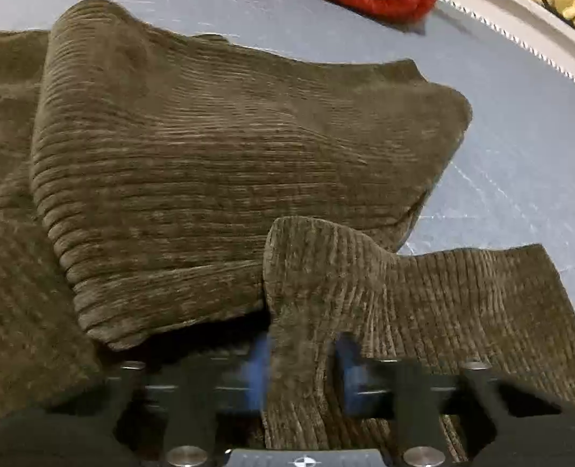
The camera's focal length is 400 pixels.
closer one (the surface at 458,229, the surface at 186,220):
the surface at 186,220
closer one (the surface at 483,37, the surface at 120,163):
the surface at 120,163
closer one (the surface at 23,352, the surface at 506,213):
the surface at 23,352
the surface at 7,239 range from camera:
0.135 m
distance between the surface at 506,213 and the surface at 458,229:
0.069 m
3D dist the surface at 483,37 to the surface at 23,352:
0.989 m
